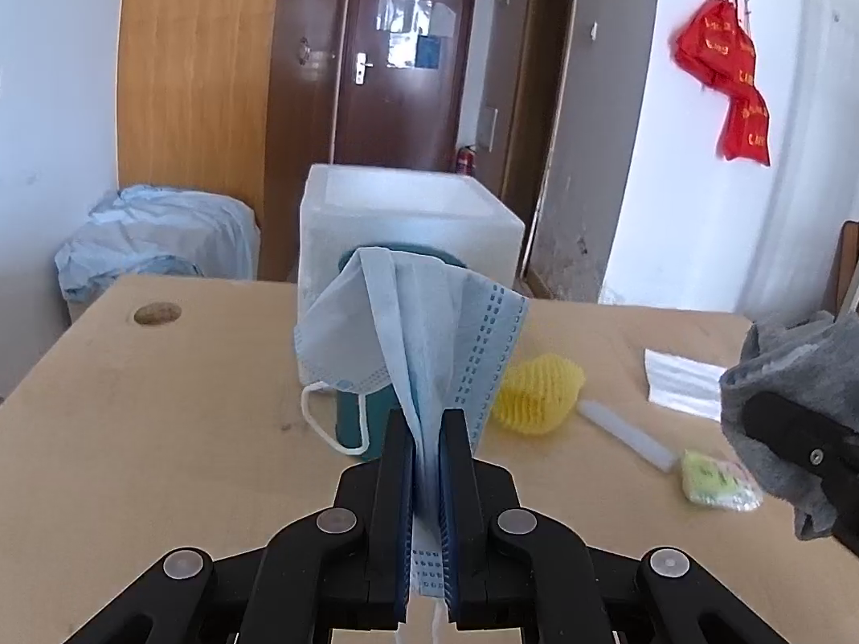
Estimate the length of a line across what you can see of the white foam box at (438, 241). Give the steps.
Real size ≈ 17.1 cm
Opposite edges: (300, 241), (521, 241)
Apparent size = 521 - 300 = 221 px
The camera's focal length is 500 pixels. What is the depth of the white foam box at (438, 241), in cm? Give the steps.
Distance from the camera = focal length · real size / apparent size = 500 · 17.1 / 221 = 38.7 cm
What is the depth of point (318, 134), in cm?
301.6
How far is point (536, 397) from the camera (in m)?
0.386
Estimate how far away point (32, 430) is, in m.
0.307
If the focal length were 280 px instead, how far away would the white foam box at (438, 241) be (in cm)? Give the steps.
Distance from the camera = focal length · real size / apparent size = 280 · 17.1 / 221 = 21.7 cm
